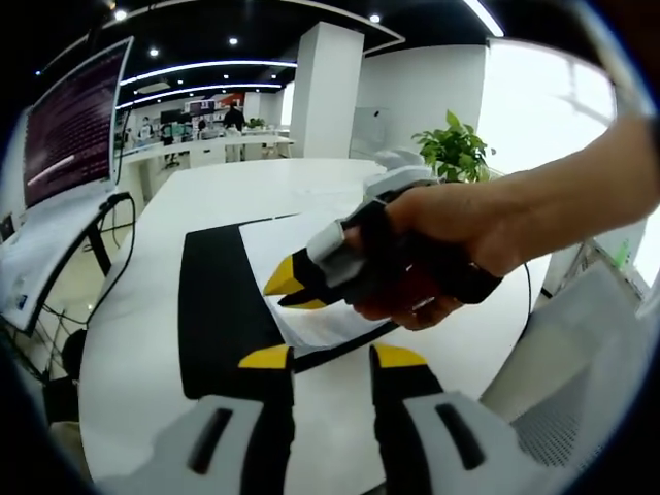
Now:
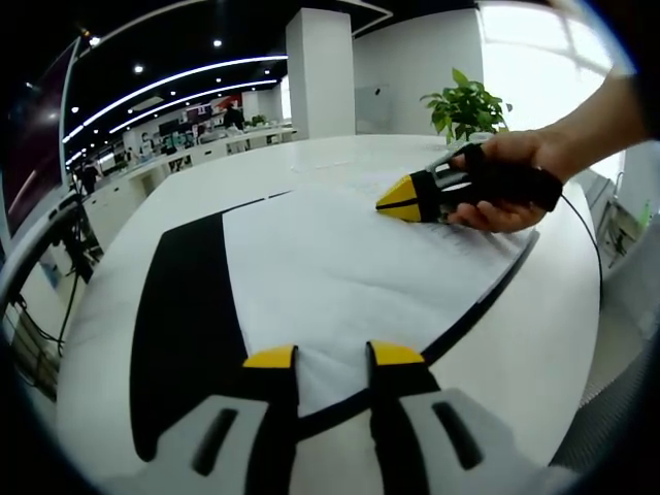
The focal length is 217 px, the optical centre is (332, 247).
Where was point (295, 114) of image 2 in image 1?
[294, 124]
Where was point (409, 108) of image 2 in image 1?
[404, 135]
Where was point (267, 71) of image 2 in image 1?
[274, 76]
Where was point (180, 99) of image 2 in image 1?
[186, 89]
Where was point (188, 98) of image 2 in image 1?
[193, 89]
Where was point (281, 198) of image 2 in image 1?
[286, 221]
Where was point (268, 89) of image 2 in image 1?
[271, 92]
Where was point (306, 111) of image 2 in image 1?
[305, 124]
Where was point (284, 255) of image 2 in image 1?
hidden
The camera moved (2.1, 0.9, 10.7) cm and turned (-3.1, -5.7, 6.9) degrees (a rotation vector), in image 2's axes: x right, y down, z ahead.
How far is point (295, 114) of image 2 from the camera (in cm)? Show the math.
Match in image 1: (294, 124)
Lens distortion: too large to triangulate
Depth by eye ~ 262.2 cm
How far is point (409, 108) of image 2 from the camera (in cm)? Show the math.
Match in image 1: (404, 135)
Lens distortion: too large to triangulate
Depth by eye ~ 240.8 cm
